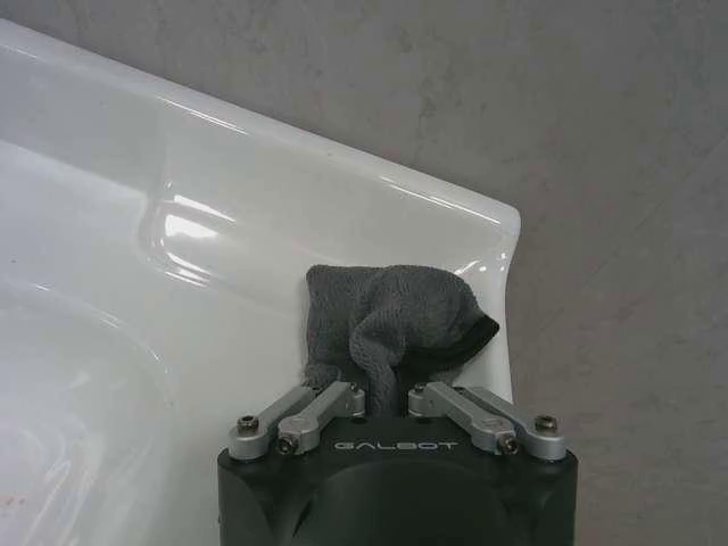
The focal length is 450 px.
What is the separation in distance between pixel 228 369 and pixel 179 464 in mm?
51

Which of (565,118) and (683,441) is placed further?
(683,441)

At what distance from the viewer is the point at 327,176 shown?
0.870ft

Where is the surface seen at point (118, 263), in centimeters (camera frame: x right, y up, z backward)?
(-13.9, 0.6, -25.6)

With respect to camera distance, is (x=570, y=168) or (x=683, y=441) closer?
(x=570, y=168)

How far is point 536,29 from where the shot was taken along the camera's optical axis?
21.4cm

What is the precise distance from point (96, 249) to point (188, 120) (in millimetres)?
93

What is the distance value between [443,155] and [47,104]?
238mm

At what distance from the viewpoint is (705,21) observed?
200 millimetres

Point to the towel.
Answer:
[381,319]

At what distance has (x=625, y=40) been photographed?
21.0 centimetres

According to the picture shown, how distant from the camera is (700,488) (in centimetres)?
48.6

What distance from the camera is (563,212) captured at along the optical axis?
282mm

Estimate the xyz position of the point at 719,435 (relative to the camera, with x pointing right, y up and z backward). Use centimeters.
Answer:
(34.1, -15.3, -41.5)

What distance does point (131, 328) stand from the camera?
9.38 inches

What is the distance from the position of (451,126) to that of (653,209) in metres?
0.135

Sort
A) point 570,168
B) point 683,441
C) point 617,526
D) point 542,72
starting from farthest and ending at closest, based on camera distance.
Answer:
point 617,526 → point 683,441 → point 570,168 → point 542,72

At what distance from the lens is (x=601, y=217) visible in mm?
280
